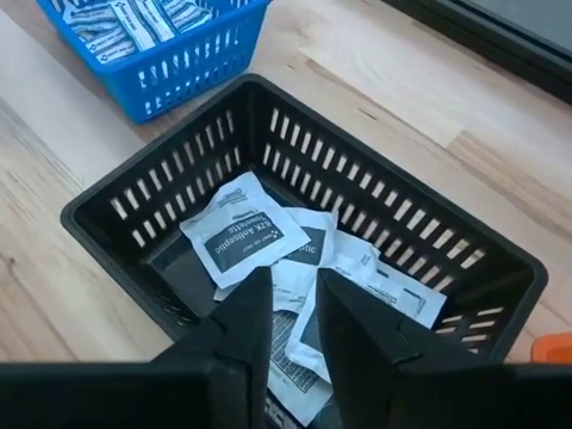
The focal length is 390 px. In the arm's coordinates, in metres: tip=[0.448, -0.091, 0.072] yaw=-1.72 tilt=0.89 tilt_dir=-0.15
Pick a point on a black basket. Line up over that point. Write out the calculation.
Black basket: at (292, 227)
Where the gripper would land: (281, 336)
Gap right in the image ≈ 0.008 m
Gap up in the image ≈ 0.055 m
Image right, in the arm's axes = (cos(yaw), sin(yaw)) = (cos(-1.72), sin(-1.72)) = (-0.149, -0.989)
Image up, in the arm's axes = (-sin(yaw), cos(yaw)) = (0.989, -0.149)
Move = gap right · image right + gap up · image up = 0.008 · (-0.149, -0.989) + 0.055 · (0.989, -0.149) = (0.053, -0.016) m
New position = tip + move = (0.448, -0.091) + (0.053, -0.016) = (0.501, -0.107) m
Distance to move = √(0.053² + (-0.016)²) = 0.055 m
Already lined up (within 0.02 m)? 0.055 ≥ 0.02, so no
